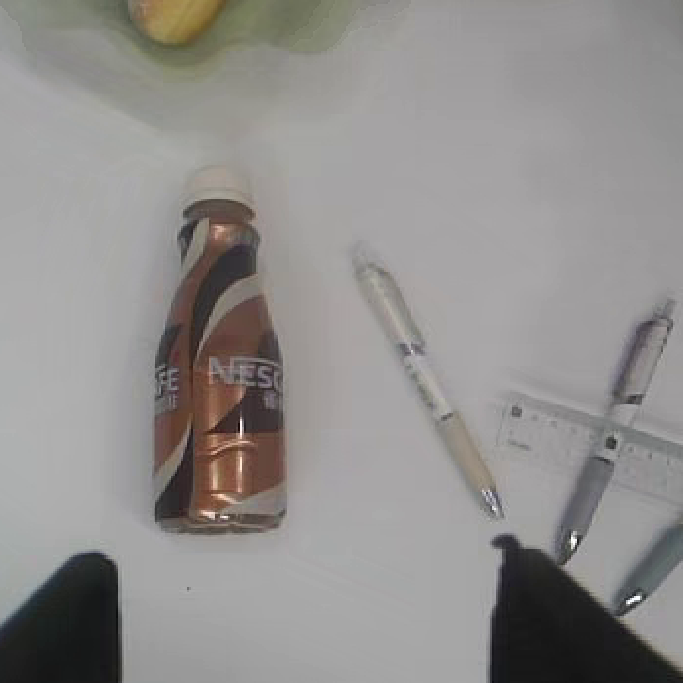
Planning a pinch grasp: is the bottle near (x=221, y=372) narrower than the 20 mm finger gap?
no
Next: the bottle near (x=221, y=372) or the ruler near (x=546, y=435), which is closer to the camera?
the bottle
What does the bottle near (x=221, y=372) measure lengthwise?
164 mm
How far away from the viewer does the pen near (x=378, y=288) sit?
472 mm
